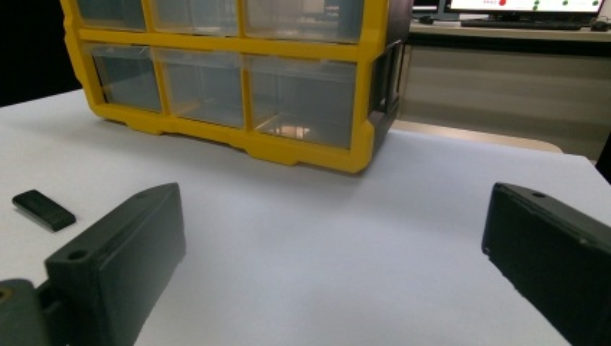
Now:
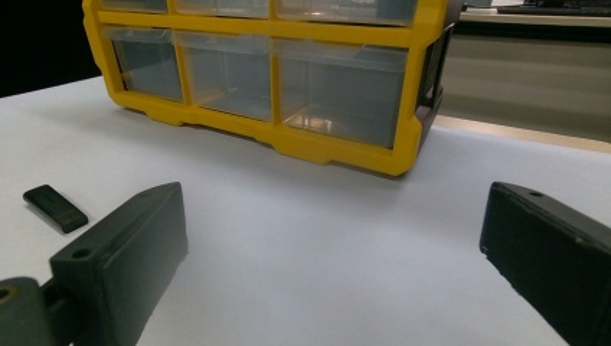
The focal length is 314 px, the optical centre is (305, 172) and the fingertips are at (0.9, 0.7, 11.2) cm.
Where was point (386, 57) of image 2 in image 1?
[339, 69]
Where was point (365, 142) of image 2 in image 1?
[327, 144]
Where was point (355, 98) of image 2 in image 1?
[317, 106]
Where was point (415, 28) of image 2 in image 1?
[361, 45]
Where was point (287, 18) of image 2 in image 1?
[254, 36]
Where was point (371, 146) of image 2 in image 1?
[332, 147]
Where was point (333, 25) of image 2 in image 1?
[294, 42]
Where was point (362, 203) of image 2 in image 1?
[324, 198]
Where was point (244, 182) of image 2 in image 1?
[220, 183]
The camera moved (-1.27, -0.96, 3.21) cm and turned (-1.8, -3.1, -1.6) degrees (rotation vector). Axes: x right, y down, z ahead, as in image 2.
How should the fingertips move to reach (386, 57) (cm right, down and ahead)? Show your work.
Match in image 1: (339, 69)
Lens distortion: small
Without the rotation = (339, 69) rotated by (1.8, 3.1, 1.6) degrees = (360, 58)
Shift in x = 360 - 386 = -26 px
Pixels from centre = 360 - 305 = 55 px
Depth = (focal length * move right - pixels from centre * move ahead) / shift = (314 * (-1.27) - 55 * 3.21) / (-26) = (-398.78 - 176.55) / (-26) = -575.33 / (-26) = 22.1 cm
Right of the camera = (x - centre x) * depth / focal length = (386 - 305) * 22.1 / 314 = 5.7 cm
Down from the camera = (y - centre y) * depth / focal length = (57 - 172) * 22.1 / 314 = -8.1 cm
Offset = (right, down, depth) - fingertips = (5.7, -8.1, 22.1) - (0.9, 0.7, 11.2) = (4.8, -8.8, 10.9) cm
Is that point where the fingertips would close? no
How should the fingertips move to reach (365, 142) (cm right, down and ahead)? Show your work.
Match in image 1: (327, 144)
Lens distortion: small
Without the rotation = (327, 144) rotated by (1.8, 3.1, 1.6) degrees = (345, 135)
Shift in x = 345 - 365 = -20 px
Pixels from centre = 345 - 305 = 40 px
Depth = (focal length * move right - pixels from centre * move ahead) / shift = (314 * (-1.27) - 40 * 3.21) / (-20) = (-398.78 - 128.4) / (-20) = -527.18 / (-20) = 26.4 cm
Right of the camera = (x - centre x) * depth / focal length = (365 - 305) * 26.4 / 314 = 5.0 cm
Down from the camera = (y - centre y) * depth / focal length = (142 - 172) * 26.4 / 314 = -2.5 cm
Offset = (right, down, depth) - fingertips = (5.0, -2.5, 26.4) - (0.9, 0.7, 11.2) = (4.1, -3.2, 15.2) cm
Is that point where the fingertips would close? no
